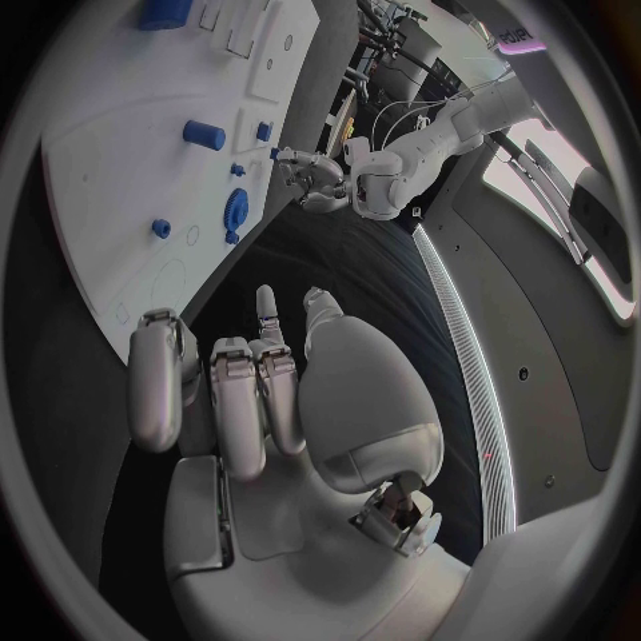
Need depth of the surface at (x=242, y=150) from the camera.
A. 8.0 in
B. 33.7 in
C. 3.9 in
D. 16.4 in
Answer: A
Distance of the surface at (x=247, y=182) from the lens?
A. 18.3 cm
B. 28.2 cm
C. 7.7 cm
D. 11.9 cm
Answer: B
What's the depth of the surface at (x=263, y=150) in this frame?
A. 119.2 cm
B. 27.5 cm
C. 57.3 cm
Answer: B
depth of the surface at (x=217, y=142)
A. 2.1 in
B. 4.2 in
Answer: B
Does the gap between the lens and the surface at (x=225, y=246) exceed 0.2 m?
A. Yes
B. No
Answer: A
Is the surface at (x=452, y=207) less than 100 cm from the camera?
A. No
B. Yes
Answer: A
